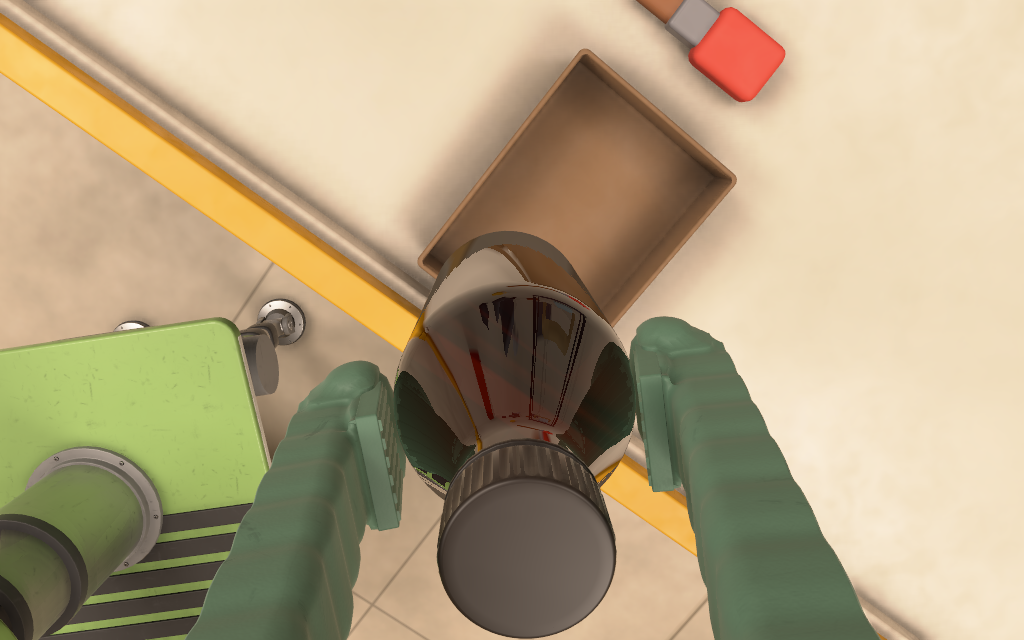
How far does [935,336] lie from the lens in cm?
64.6

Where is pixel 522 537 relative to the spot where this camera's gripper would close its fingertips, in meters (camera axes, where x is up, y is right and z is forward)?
(-0.014, 0.001, -0.090)

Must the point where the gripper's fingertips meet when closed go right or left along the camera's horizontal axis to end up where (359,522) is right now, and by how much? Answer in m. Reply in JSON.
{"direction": "left", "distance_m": 0.039}

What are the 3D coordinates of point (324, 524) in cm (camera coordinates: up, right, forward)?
(-4.0, -3.6, 14.8)

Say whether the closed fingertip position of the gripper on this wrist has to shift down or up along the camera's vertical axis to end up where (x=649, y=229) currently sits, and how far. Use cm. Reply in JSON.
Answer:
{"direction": "up", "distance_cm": 10.0}

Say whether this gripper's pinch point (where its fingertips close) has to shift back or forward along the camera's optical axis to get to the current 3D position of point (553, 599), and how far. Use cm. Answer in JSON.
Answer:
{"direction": "back", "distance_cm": 8.7}

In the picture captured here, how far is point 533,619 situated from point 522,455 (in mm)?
31

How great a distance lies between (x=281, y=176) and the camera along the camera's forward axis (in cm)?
61.7

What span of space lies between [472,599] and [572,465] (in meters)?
0.032

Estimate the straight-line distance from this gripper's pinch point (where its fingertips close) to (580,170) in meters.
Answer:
0.410

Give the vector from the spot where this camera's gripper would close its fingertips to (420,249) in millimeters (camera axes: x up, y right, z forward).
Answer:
(85, -77, 398)

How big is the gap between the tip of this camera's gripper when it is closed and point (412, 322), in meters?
0.360

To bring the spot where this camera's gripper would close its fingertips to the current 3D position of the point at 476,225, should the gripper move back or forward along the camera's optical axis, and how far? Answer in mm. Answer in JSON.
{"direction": "forward", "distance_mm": 390}

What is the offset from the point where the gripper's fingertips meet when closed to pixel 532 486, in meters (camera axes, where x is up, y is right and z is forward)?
(-0.004, 0.003, -0.092)

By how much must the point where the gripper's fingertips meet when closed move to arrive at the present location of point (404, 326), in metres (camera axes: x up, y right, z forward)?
(0.022, -0.083, 0.352)

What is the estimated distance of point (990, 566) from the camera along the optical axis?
2.281 feet

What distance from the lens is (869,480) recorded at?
26.63 inches

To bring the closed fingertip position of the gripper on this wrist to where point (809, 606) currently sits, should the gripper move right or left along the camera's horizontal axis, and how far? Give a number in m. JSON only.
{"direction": "right", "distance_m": 0.038}

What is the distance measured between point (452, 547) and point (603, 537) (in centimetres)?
2.8

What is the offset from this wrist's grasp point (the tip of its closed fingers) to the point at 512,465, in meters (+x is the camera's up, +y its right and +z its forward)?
(-0.001, -0.001, -0.088)
